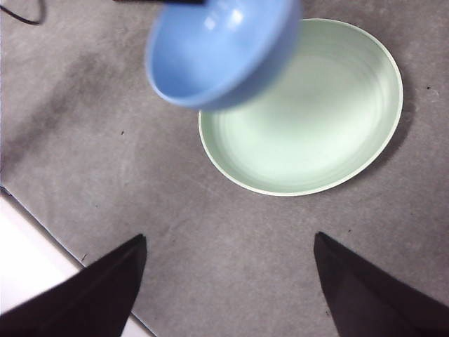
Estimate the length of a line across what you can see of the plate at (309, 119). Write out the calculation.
True span ~ 19.1 cm
Opposite edges: (235, 182), (385, 48)
Span in pixels = sqrt((385 - 235)**2 + (182 - 48)**2) = 201 px
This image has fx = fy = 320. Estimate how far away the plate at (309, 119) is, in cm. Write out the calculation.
Depth = focal length * true span / span in pixels = 320 * 19.1 / 201 = 30.4 cm
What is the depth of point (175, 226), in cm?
33.7
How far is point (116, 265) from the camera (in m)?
0.096
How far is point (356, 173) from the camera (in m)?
0.273
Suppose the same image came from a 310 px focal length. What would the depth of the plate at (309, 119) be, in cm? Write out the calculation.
Depth = focal length * true span / span in pixels = 310 * 19.1 / 201 = 29.5 cm
